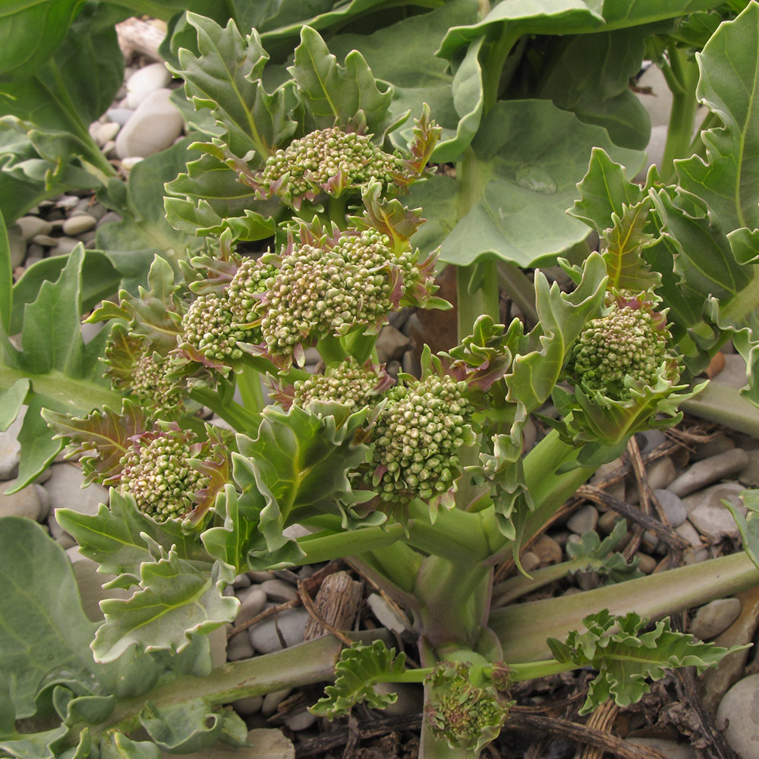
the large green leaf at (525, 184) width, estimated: 12.8cm
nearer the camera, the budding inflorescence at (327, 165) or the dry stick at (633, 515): the budding inflorescence
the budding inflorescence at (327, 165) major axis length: 7.8cm
